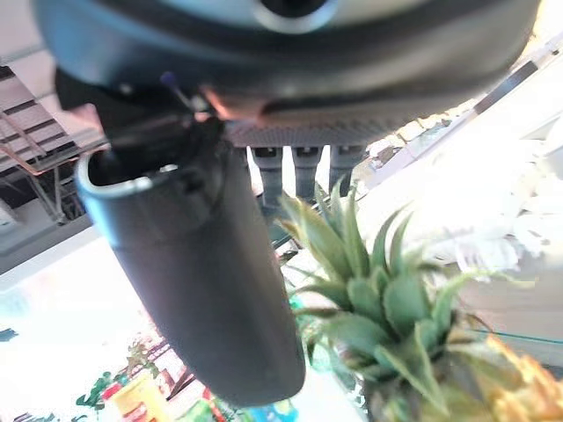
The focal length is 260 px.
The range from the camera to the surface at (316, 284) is 115 millimeters.
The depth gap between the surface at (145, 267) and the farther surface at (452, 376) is 35 millimeters.
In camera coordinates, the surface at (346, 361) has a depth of 108 millimeters.
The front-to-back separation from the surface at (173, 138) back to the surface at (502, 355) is 48 millimeters.
